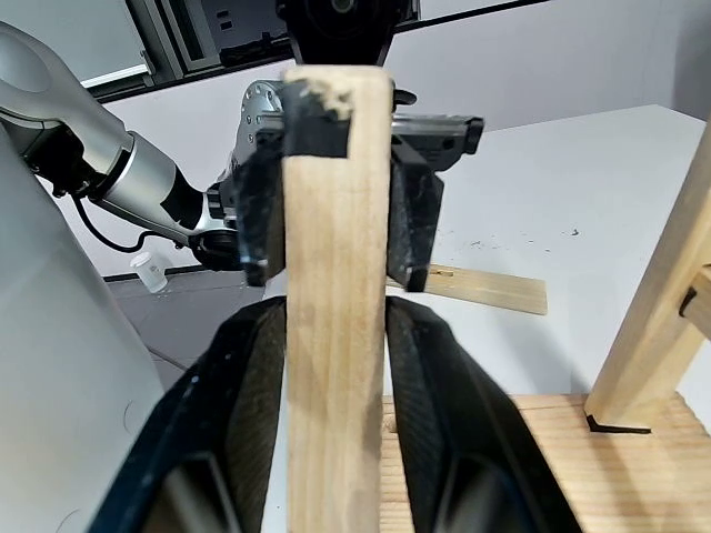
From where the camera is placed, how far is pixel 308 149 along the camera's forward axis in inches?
3.37

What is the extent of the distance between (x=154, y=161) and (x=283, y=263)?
1.006 feet

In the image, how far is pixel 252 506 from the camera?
0.068 meters

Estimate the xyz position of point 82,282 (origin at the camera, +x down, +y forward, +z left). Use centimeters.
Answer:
(-0.2, 24.8, 19.6)

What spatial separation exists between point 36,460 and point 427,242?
253 mm

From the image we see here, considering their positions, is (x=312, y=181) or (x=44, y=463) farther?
(x=44, y=463)

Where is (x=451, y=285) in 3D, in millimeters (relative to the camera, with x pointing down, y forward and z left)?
(0, 381, -114)

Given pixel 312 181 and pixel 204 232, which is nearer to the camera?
pixel 312 181

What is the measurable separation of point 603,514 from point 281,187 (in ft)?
0.777

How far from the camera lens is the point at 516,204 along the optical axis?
48.9 centimetres

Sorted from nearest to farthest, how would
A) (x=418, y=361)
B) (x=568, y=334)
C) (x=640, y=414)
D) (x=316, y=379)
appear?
(x=418, y=361), (x=316, y=379), (x=640, y=414), (x=568, y=334)

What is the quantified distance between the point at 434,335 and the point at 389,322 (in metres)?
0.024

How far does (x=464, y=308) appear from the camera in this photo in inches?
13.87

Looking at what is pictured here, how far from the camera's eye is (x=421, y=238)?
0.084 meters

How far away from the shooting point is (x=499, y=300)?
0.349 metres

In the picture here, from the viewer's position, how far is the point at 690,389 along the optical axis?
9.63 inches

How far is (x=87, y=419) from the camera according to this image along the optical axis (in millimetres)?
223

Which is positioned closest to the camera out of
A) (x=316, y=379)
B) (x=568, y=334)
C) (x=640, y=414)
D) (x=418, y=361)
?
(x=418, y=361)

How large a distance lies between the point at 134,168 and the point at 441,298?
32.4 cm

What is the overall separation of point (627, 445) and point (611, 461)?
16mm

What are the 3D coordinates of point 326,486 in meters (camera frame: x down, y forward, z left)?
(0.061, 0.102, 0.007)

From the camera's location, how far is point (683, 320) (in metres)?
0.171

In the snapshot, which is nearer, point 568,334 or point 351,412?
point 351,412
